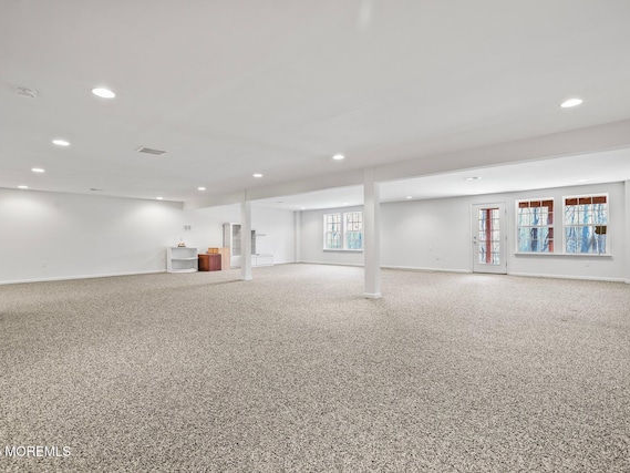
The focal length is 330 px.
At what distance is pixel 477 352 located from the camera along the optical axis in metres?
3.27

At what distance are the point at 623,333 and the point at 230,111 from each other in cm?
510

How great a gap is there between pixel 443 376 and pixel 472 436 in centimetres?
84

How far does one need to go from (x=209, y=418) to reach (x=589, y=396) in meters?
2.65

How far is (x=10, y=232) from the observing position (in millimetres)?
8488

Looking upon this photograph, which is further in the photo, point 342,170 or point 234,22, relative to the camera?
point 342,170

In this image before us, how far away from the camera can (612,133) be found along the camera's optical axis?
12.4 ft

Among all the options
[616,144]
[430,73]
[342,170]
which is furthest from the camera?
[342,170]

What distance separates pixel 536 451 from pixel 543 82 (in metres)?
2.76

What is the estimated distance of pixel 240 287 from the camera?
7673mm

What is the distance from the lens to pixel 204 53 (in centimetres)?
235

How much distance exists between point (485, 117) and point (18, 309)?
7268 mm

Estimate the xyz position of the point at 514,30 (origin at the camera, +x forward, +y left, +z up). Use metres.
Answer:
(2.12, -1.27, 1.31)

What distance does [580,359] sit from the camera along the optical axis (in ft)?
10.1

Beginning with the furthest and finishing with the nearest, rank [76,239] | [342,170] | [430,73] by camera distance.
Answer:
[76,239] → [342,170] → [430,73]

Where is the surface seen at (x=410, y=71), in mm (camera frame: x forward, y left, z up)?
(2640, -756, 1309)

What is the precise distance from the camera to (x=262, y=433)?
6.33 ft

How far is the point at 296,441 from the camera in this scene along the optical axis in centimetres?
186

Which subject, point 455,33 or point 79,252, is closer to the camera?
point 455,33

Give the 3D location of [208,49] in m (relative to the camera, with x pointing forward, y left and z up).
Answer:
(2.29, 0.73, 1.29)

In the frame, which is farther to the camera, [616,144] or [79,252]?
[79,252]

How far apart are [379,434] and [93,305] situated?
5.60 metres

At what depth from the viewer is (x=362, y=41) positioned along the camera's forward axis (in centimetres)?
223
